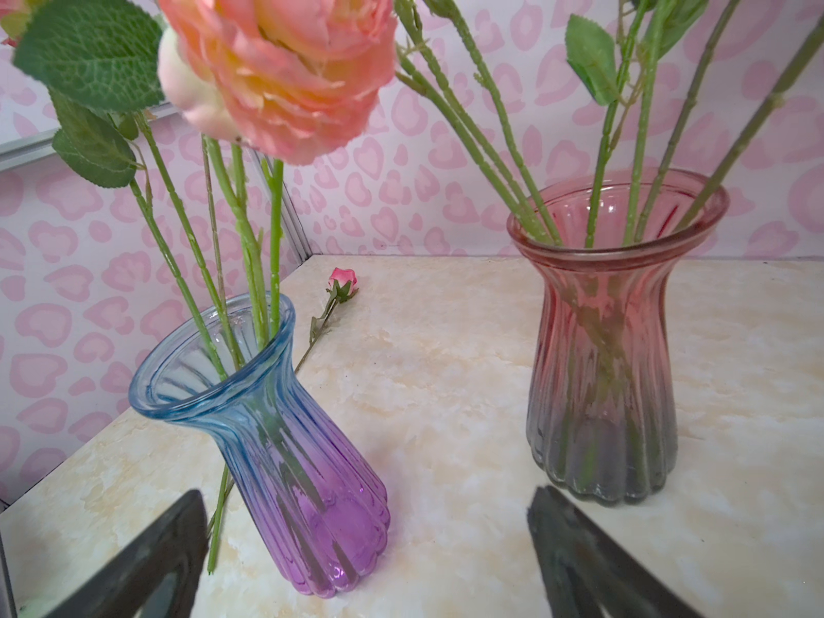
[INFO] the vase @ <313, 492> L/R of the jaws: left
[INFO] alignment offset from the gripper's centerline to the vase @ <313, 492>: left: 37 mm; down: 120 mm
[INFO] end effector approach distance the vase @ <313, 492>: 96 mm
